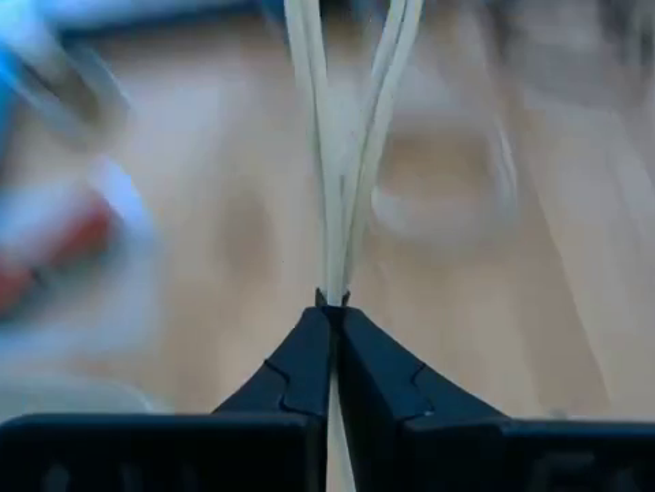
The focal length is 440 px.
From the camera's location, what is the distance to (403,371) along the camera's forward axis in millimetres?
73

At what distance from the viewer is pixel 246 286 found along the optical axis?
38.6 cm

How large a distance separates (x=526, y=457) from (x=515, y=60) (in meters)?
0.516

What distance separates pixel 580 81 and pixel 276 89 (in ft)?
1.004

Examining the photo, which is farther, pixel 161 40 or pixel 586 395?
pixel 161 40

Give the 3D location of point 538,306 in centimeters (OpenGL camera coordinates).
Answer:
(16.6, -4.8, -36.4)

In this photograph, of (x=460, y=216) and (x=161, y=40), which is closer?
(x=460, y=216)

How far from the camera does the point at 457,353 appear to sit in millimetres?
352

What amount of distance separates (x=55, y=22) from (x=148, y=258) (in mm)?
365

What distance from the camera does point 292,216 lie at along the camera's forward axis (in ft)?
1.357

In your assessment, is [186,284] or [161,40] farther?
[161,40]

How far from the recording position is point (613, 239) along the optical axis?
0.384m

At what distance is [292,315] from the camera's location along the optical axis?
0.373 m

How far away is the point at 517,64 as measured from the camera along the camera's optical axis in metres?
0.472

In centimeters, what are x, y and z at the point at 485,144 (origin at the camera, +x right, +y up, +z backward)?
(14.7, 9.6, -43.0)

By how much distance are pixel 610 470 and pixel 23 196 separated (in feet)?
1.772

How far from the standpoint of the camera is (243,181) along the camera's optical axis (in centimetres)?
43.4
